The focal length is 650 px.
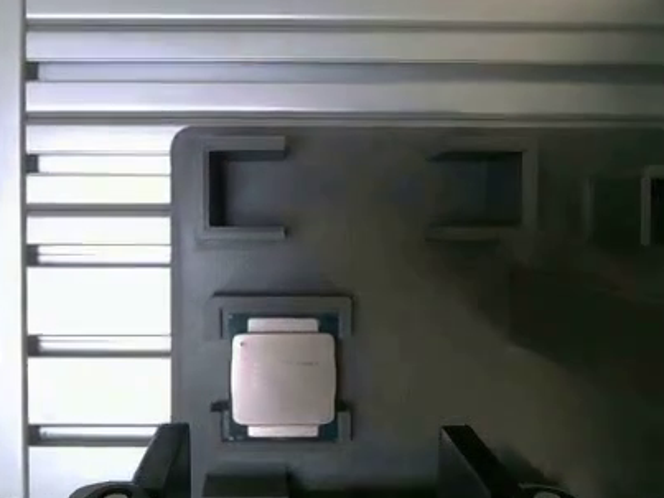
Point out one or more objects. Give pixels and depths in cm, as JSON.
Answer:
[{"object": "cpu", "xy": [285, 381], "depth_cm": 26.0}]

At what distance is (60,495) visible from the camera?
0.27 meters

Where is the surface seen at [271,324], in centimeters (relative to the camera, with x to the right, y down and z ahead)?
(-2.5, 3.0, 26.2)

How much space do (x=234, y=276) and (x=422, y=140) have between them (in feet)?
0.32

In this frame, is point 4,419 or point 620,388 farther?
point 4,419

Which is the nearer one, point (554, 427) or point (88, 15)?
point (88, 15)

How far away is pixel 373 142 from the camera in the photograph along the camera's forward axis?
0.904 ft

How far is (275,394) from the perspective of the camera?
0.26 metres

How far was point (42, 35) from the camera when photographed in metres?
0.27

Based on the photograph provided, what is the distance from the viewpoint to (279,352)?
0.26 meters

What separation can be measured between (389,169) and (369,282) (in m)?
0.05

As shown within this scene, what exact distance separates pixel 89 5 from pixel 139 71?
35mm

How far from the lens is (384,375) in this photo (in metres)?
0.28

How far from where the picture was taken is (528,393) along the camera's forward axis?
0.29 meters

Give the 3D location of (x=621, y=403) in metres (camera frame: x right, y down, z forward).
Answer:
(0.124, 0.066, 0.293)

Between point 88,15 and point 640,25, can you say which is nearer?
point 88,15

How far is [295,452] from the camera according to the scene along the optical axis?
0.27m

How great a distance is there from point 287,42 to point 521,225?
0.12 meters
